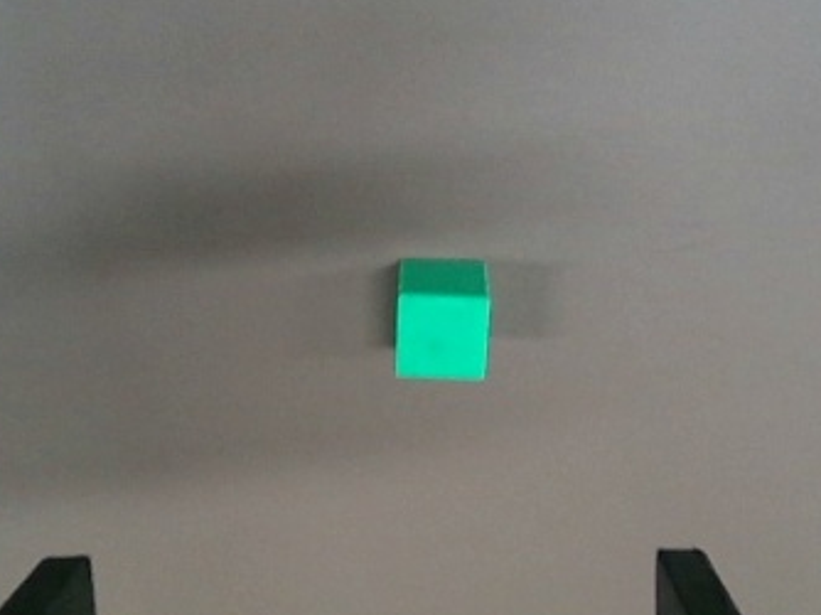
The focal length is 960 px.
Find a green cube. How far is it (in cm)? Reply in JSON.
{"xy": [443, 293], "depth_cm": 36.7}
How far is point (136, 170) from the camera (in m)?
0.38
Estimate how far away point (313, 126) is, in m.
0.37
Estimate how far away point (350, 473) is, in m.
0.43
